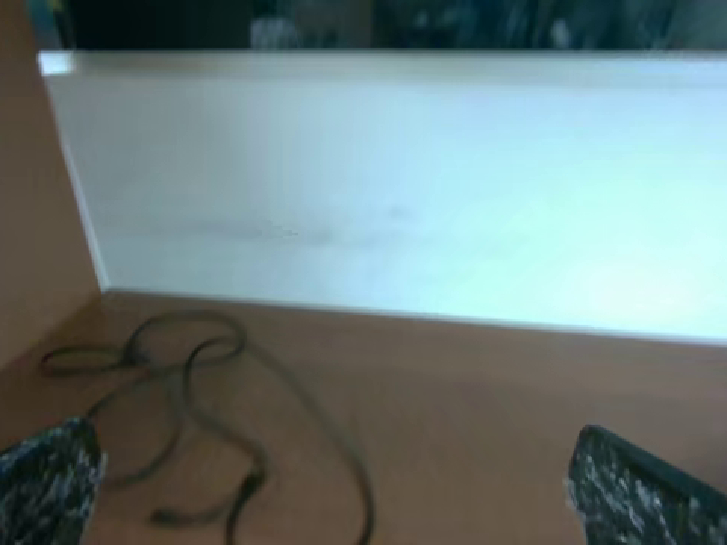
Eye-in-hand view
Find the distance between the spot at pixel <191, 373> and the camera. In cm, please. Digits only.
64.9
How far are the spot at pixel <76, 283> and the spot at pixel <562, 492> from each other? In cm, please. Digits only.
76.3
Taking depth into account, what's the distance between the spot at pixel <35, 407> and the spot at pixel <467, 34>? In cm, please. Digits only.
72.6
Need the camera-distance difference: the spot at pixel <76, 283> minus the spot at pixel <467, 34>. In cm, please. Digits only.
13.2
